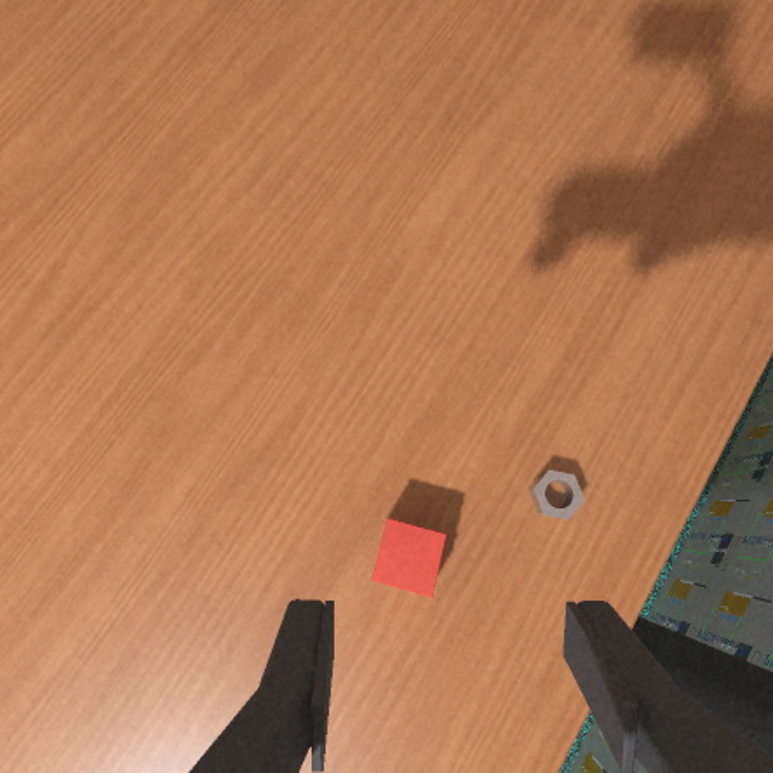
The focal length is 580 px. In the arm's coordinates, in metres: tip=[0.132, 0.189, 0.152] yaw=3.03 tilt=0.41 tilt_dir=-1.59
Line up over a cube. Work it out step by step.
Cube: pixel (410, 557)
Spot straight below the gripper: (412, 557)
Error right in the picture ≈ -0.002 m
Error up in the picture ≈ 0.000 m
Picture right, in the arm's axes = (cos(yaw), sin(yaw)) = (cos(3.03), sin(3.03)) = (-0.994, 0.111)
Picture up, in the arm's axes = (-sin(yaw), cos(yaw)) = (-0.111, -0.994)
Move = error right * picture right + error up * picture up = -0.002 * (-0.994, 0.111) + 0.000 * (-0.111, -0.994) = (0.002, 0.000) m
Goal = tip + move = (0.132, 0.189) + (0.002, 0.000) = (0.134, 0.189) m
Distance to move = sqrt(0.002^2 + 0.000^2) = 0.002 m
Lined up before the move (within 0.02 m)? 0.002 < 0.02, so yes
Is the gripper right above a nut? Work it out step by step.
Nut: pixel (570, 488)
Spot straight below the gripper: (412, 557)
Error right in the picture ≈ 0.115 m
Error up in the picture ≈ 0.047 m
Picture right, in the arm's axes = (cos(yaw), sin(yaw)) = (cos(3.03), sin(3.03)) = (-0.994, 0.111)
Picture up, in the arm's axes = (-sin(yaw), cos(yaw)) = (-0.111, -0.994)
Move = error right * picture right + error up * picture up = 0.115 * (-0.994, 0.111) + 0.047 * (-0.111, -0.994) = (-0.120, -0.034) m
Goal = tip + move = (0.132, 0.189) + (-0.120, -0.034) = (0.012, 0.155) m
Distance to move = sqrt((-0.120)^2 + (-0.034)^2) = 0.125 m
Lined up (within 0.02 m)? 0.125 >= 0.02, so no
